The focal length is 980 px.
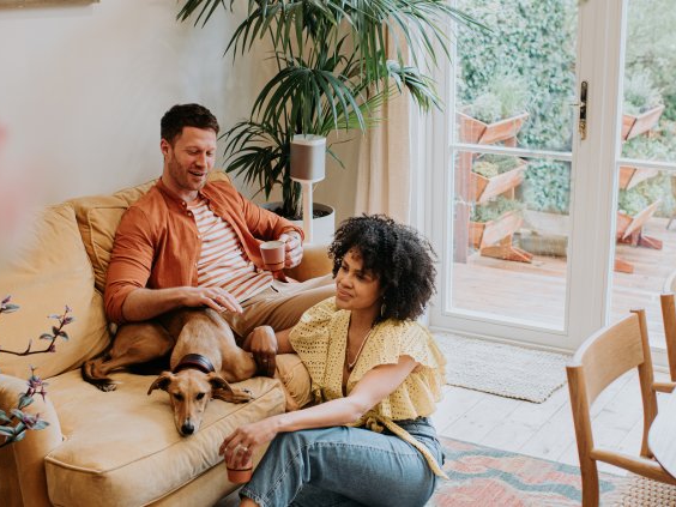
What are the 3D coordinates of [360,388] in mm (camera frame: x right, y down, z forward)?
(55, 334, 2418)

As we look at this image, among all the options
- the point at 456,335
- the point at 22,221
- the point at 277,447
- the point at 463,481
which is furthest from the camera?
the point at 456,335

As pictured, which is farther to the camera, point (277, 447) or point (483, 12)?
point (483, 12)

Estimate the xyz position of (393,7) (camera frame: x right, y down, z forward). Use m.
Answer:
(0.20, -0.89, 3.56)

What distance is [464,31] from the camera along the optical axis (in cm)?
404

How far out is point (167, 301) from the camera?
2795 millimetres

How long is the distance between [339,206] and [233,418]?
2001mm

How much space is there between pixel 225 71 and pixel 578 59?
1419mm

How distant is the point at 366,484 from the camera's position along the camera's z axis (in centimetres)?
234

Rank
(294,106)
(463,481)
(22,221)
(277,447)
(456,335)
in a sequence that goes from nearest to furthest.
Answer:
(22,221) < (277,447) < (463,481) < (294,106) < (456,335)

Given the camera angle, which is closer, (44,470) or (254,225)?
(44,470)

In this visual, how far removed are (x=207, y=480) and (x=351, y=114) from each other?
6.32 ft

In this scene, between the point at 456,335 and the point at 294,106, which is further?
the point at 456,335

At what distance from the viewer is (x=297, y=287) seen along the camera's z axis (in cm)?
329

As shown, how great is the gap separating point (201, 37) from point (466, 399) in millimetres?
1751

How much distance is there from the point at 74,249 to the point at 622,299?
228 cm

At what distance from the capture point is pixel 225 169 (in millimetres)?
3941

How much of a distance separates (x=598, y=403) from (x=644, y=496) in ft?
5.49

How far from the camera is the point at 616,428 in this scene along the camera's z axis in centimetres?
338

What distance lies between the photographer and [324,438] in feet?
7.65

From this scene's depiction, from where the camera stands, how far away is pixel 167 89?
12.2ft

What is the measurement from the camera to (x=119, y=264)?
2889 mm

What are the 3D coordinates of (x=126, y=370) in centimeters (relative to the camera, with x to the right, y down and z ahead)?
(-61, 34, 282)
